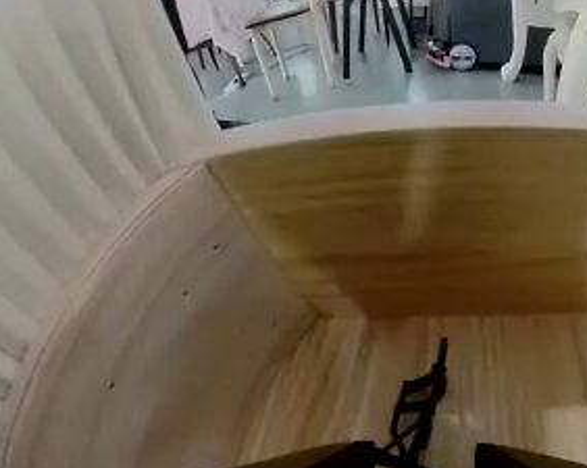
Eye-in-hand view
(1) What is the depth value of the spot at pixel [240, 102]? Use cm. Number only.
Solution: 198.7
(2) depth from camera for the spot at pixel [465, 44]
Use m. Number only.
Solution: 1.353
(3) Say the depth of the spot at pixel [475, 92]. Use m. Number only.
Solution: 1.247
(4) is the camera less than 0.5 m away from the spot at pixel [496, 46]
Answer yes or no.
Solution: no
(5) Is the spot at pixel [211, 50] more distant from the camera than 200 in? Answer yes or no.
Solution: no
